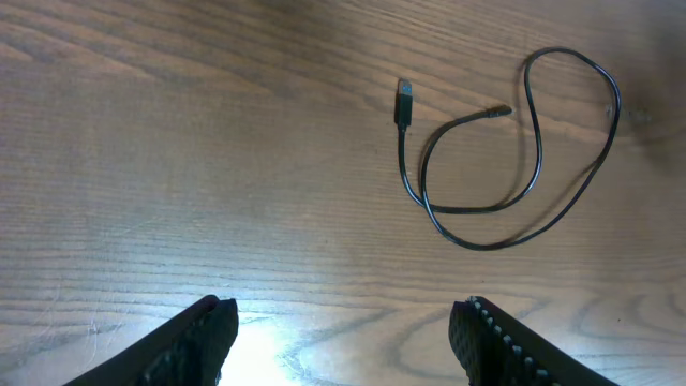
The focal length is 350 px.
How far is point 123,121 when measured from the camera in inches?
9.81

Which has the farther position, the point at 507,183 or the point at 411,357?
the point at 507,183

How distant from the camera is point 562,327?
392mm

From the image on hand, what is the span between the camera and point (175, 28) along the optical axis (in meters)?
0.259

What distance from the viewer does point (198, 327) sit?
0.080m

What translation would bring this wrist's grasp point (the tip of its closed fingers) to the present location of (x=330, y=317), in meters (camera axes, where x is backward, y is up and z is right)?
(-0.208, -0.074, -0.012)

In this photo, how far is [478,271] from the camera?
0.353 m

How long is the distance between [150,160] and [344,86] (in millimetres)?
166

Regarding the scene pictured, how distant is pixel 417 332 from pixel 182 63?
308 millimetres

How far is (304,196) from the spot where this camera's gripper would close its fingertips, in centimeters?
20.4

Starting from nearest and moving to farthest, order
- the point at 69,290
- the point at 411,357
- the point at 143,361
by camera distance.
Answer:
1. the point at 143,361
2. the point at 69,290
3. the point at 411,357

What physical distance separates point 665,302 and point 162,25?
64.5 centimetres

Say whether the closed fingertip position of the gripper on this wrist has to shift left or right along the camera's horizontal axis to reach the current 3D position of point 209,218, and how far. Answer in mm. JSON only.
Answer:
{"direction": "left", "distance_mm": 105}

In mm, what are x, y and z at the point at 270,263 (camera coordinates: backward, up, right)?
(-285, -57, -62)

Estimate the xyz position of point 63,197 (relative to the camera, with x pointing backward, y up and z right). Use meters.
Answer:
(-0.238, -0.003, -0.195)

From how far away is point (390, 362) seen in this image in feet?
1.059

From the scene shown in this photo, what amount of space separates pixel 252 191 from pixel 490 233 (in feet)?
0.788

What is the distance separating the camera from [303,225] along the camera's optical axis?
0.294 meters

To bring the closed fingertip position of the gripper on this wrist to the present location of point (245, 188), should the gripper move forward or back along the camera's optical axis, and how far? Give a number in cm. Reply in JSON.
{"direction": "forward", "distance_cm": 18.3}

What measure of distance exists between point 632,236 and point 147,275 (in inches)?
20.98

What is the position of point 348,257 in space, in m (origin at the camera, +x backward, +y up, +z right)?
(-0.307, -0.056, 0.003)

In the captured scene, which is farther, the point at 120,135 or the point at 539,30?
the point at 539,30

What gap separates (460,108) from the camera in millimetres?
343

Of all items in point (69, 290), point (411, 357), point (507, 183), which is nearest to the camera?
point (69, 290)

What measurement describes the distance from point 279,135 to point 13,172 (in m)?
0.179

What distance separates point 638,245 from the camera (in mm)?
432
